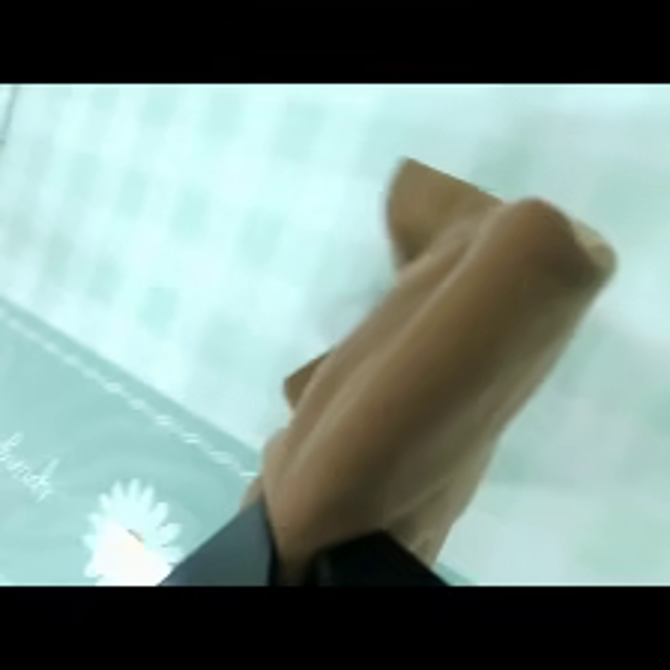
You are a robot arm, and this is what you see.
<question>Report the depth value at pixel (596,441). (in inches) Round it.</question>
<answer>14in or so.</answer>
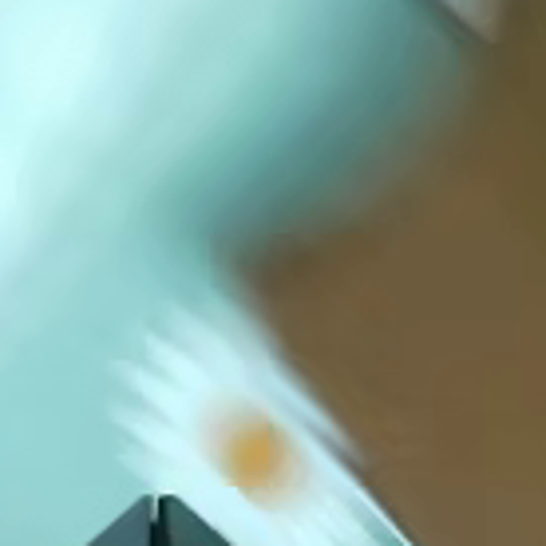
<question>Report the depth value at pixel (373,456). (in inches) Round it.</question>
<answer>16in or so.</answer>
